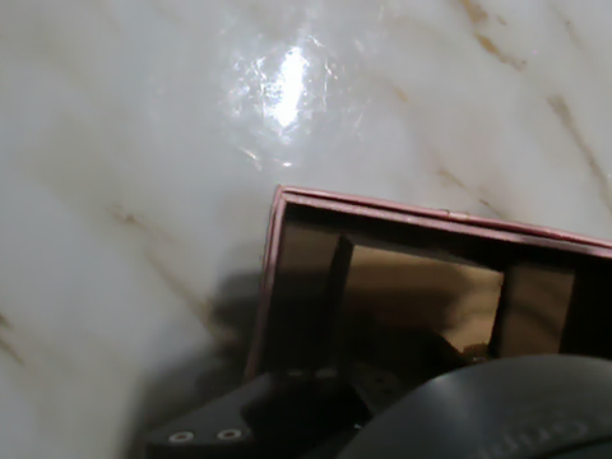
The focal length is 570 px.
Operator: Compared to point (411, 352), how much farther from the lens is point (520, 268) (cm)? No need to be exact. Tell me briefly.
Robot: Around 6 centimetres deeper.
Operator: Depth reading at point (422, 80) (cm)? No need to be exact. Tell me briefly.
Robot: Roughly 27 centimetres.
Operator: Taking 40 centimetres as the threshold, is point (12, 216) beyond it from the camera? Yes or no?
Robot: no
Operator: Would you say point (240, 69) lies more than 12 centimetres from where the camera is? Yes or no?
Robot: yes
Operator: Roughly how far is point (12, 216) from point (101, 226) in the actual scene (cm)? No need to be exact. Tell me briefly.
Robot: Around 4 centimetres.
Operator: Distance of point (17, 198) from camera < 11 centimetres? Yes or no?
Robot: no
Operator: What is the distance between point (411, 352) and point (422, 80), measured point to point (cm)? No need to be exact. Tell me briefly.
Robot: They're about 13 centimetres apart.
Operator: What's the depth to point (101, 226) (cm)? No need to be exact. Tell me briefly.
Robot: Looks like 27 centimetres.
